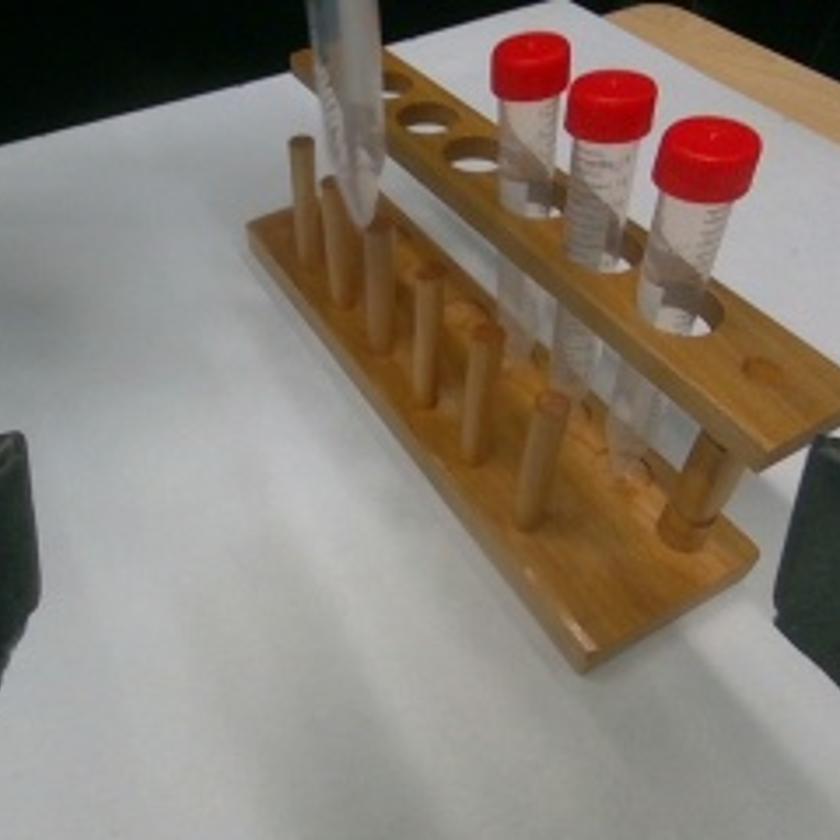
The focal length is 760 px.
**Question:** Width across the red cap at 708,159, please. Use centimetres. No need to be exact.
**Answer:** I'd say 2 centimetres.

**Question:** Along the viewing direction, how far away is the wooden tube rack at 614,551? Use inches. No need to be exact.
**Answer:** It's roughly 9 inches from the lens.

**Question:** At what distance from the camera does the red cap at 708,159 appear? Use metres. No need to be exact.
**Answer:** Its depth is about 0.16 metres.

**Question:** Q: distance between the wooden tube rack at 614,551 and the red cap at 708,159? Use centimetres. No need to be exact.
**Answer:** roughly 12 centimetres

